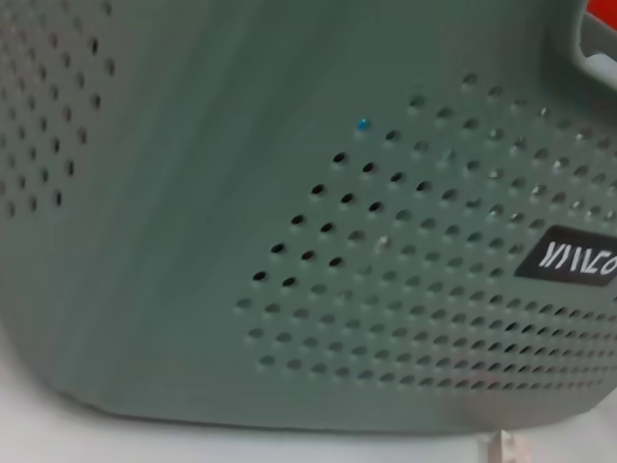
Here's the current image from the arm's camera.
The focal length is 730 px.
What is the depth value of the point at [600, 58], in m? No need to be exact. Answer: 0.47 m
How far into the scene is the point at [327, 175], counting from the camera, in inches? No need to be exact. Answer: 7 in
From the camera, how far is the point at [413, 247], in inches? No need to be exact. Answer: 8 in
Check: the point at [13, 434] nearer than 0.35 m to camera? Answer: Yes
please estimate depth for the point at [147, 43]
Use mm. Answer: 169 mm
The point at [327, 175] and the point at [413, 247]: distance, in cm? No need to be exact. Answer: 4 cm
